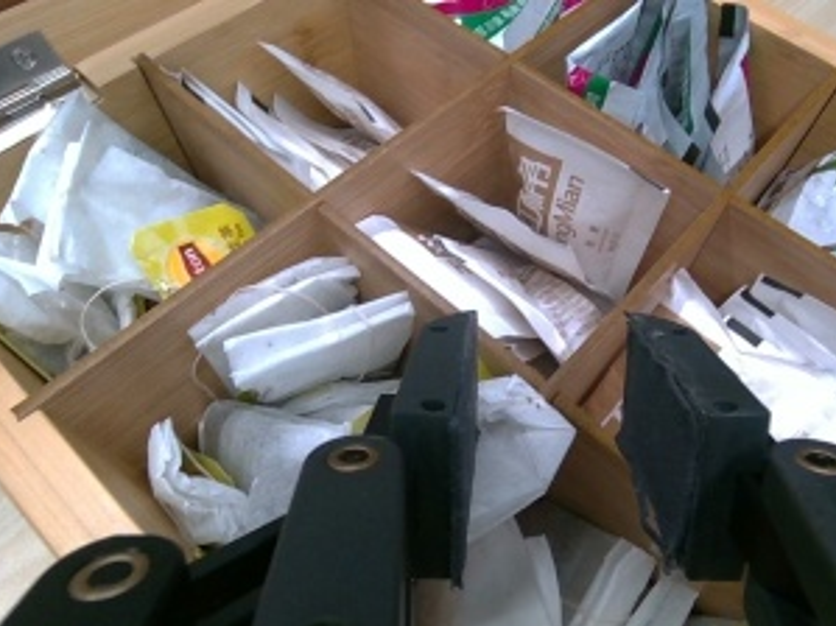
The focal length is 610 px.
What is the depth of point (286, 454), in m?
0.130
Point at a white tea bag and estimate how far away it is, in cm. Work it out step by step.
Location: (292, 356)
Edge pixels: (234, 375), (409, 327)
Span in pixels = sqrt((409 - 234)**2 + (375 - 327)**2) = 181 px
True span ~ 3.8 cm
Depth = focal length * true span / span in pixels = 610 * 3.8 / 181 = 12.8 cm
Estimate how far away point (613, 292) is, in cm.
18.2
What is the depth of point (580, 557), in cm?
14.0
